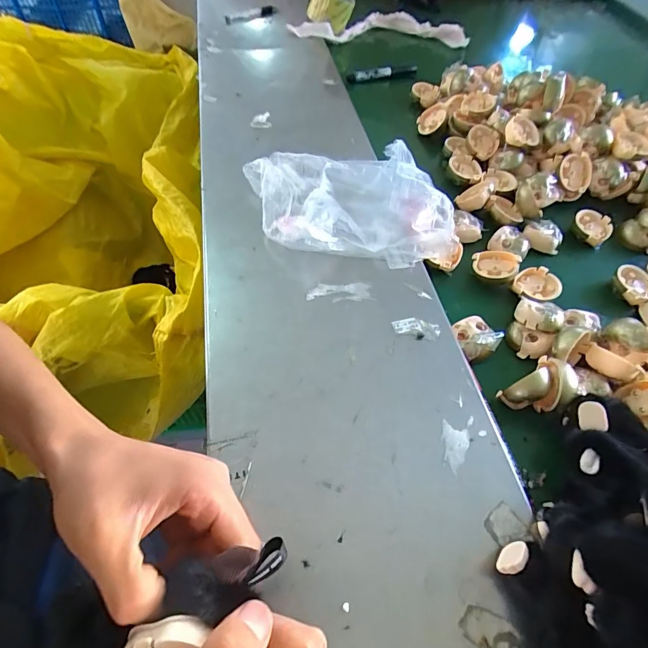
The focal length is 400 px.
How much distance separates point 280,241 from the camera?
0.432 metres

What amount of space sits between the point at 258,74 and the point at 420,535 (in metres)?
0.880

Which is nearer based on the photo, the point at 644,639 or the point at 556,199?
the point at 644,639

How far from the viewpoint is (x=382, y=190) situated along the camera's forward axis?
18.54 inches

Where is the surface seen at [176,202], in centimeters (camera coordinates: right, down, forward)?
(-21.9, -18.1, 59.0)

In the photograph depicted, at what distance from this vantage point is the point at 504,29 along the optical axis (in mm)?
1182

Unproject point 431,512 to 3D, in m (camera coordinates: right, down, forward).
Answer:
(0.081, 0.141, 0.298)

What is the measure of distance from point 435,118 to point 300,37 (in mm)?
330

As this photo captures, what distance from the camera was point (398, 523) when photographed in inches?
11.54

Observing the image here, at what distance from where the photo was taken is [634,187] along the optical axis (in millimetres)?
547

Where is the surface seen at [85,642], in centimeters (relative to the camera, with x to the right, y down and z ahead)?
(-18.2, 24.2, 30.3)

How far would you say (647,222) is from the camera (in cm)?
50.9

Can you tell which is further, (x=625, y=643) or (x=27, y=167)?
(x=27, y=167)

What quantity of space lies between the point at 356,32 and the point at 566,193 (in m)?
0.573

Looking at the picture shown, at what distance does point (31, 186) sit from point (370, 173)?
706 mm

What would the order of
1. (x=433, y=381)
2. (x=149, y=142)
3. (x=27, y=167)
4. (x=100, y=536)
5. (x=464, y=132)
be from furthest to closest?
(x=149, y=142) → (x=27, y=167) → (x=464, y=132) → (x=433, y=381) → (x=100, y=536)

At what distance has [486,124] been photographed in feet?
1.908

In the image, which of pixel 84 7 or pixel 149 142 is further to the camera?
pixel 84 7

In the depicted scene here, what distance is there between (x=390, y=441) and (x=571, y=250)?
37.8cm

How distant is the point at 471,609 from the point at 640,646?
0.304 feet

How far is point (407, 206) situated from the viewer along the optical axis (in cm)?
45.8

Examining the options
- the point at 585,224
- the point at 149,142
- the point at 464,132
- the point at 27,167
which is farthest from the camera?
the point at 149,142

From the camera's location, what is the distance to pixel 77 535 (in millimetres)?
193
